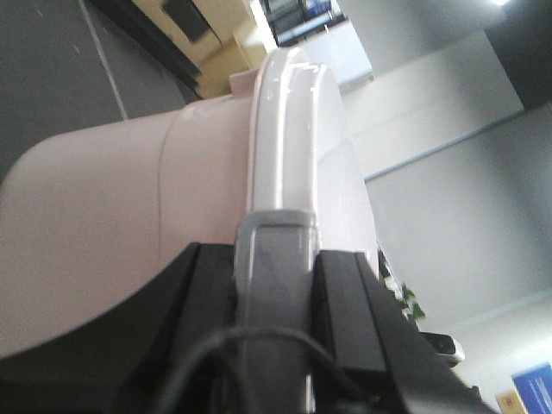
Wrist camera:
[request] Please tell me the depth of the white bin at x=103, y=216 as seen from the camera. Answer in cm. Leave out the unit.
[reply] 15.0
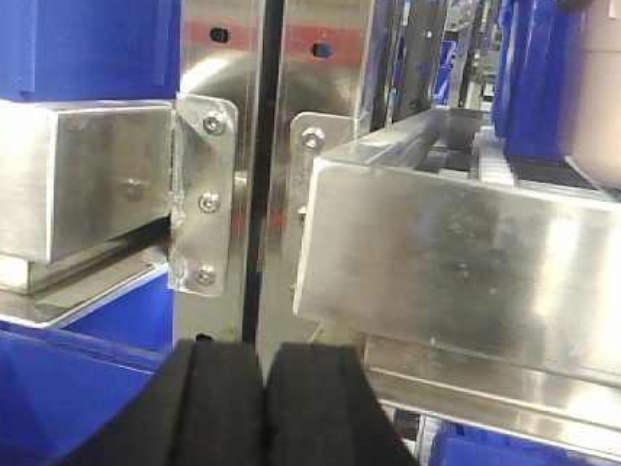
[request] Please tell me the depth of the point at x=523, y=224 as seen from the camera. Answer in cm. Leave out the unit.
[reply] 27.0
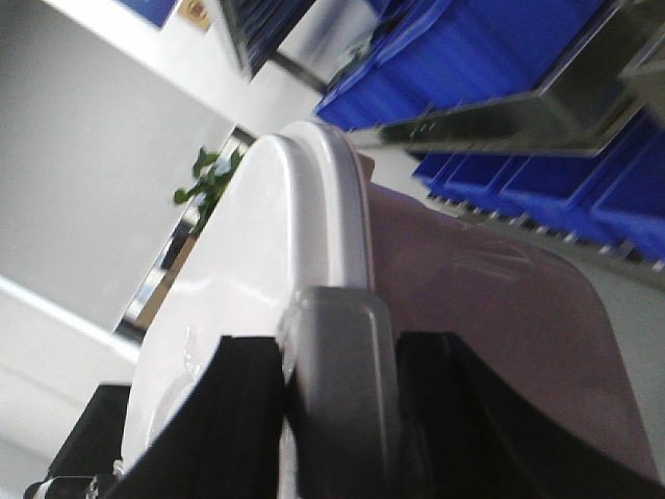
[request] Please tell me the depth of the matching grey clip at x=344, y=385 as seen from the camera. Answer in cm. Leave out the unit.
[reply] 9.9
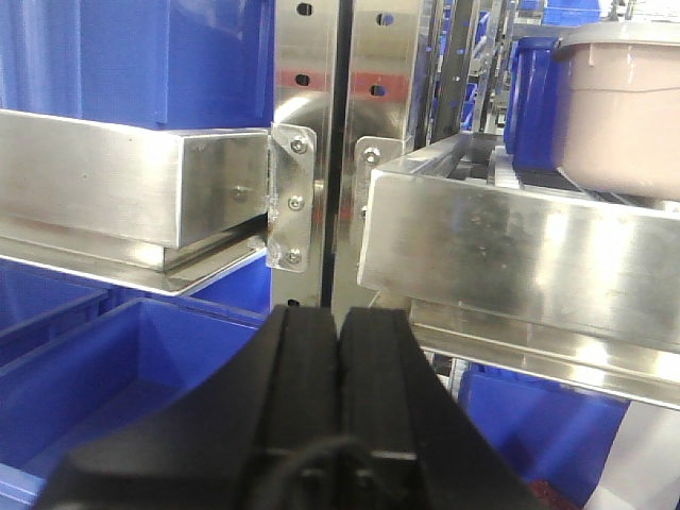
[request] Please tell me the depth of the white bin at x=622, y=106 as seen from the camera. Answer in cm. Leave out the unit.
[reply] 48.1
